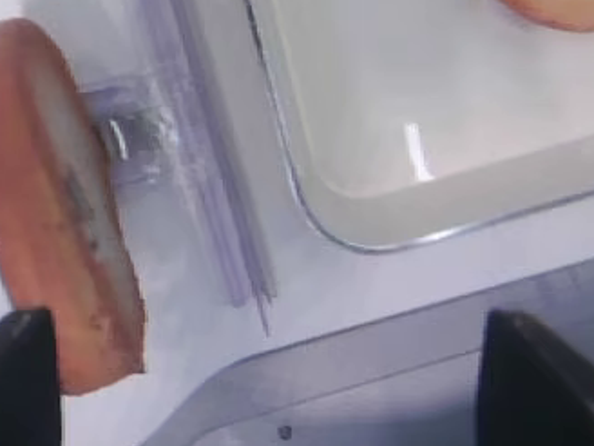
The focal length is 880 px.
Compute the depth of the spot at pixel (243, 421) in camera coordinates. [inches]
22.5
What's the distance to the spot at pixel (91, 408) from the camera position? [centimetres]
31.2
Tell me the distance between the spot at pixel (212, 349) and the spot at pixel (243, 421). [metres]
0.271
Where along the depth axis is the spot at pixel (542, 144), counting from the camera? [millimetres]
305
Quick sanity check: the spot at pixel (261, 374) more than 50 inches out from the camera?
no
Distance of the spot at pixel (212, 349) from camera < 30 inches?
yes
